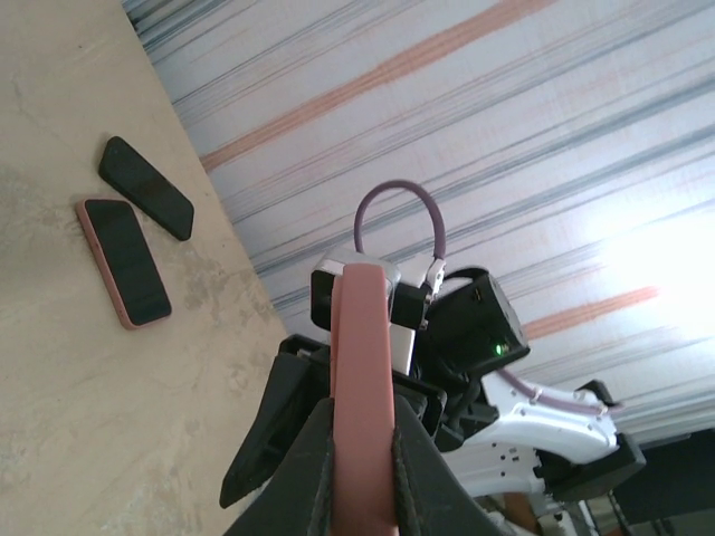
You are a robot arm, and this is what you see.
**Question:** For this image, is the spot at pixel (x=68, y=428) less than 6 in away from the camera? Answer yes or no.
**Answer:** No

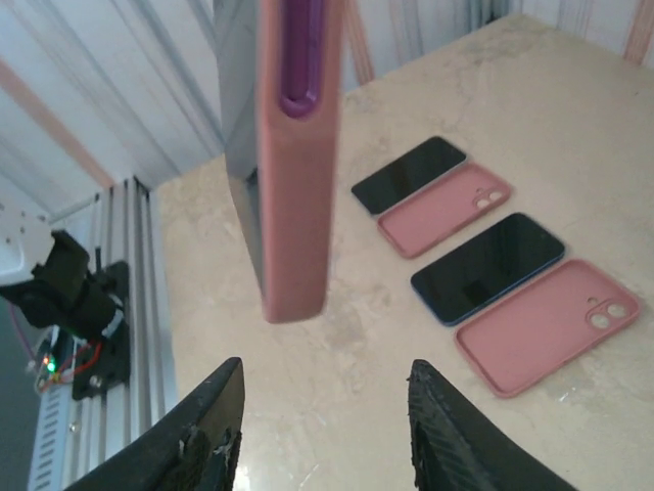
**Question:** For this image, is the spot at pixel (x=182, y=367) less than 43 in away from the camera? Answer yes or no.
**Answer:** Yes

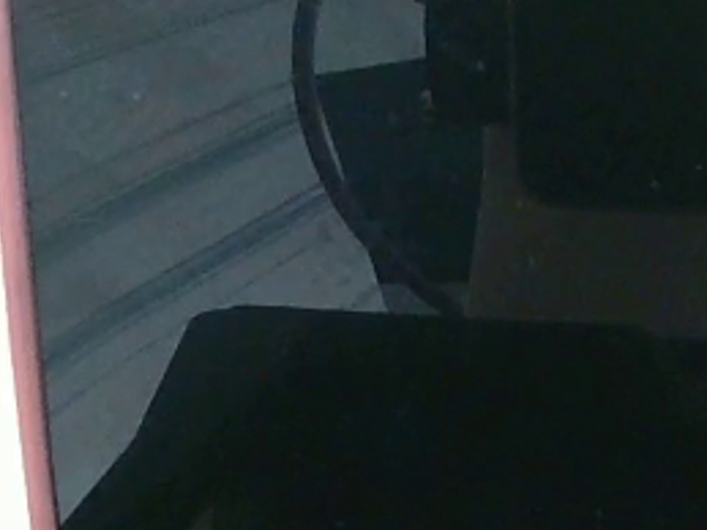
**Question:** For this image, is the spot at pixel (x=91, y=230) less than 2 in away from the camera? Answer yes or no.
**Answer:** No

